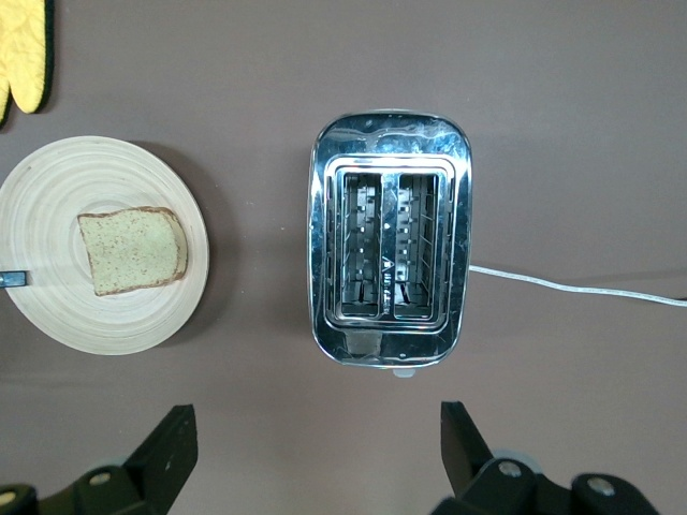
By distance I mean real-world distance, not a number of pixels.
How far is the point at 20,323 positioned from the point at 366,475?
1.909 ft

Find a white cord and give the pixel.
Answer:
(568, 288)

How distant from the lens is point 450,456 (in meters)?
0.136

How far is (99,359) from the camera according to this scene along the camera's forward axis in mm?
634

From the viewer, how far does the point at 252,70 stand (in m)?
0.548

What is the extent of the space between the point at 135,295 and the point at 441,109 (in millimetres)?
497

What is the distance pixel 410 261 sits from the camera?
0.485m

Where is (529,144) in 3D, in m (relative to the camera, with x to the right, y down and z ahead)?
(0.240, -0.150, 0.541)

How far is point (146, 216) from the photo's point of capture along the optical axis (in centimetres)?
55.8

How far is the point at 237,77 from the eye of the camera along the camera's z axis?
551 millimetres

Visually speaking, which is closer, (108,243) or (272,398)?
(108,243)

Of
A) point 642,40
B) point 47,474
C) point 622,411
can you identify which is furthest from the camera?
point 47,474

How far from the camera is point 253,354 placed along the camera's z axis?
2.018 feet

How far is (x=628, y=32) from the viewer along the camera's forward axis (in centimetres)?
51.2

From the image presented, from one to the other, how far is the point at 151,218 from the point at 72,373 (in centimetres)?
29.8

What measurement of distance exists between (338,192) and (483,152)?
256 mm

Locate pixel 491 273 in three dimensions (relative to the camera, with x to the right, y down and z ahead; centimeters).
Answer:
(19.9, 1.9, 57.0)
